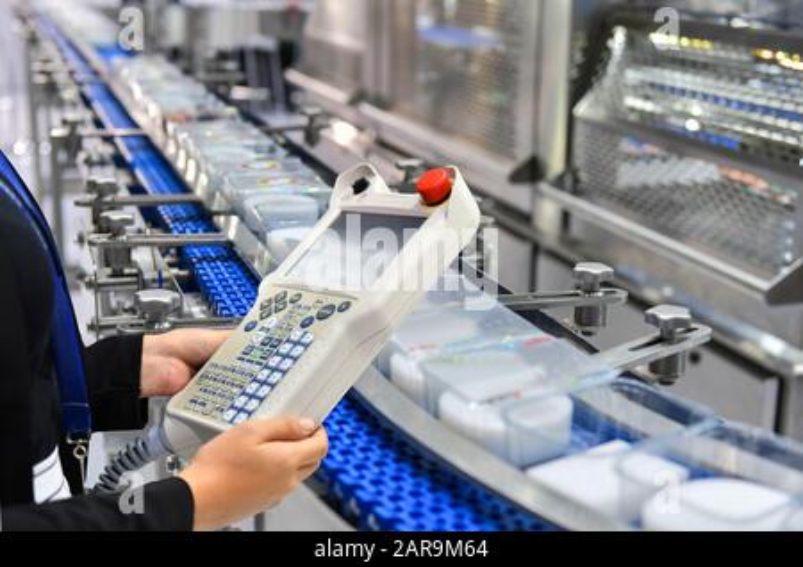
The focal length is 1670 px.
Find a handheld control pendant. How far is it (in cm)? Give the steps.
Location: (329, 304)
Opposite edges: (175, 450), (461, 175)
Apparent size = sqrt((461 - 175)^2 + (450 - 175)^2) = 397 px
Real size ≈ 31.0 cm
Distance = focal length * real size / apparent size = 1670 * 31.0 / 397 = 130.4 cm
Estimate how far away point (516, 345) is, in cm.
134.3
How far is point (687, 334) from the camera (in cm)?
152.3
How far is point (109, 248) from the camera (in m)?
1.855
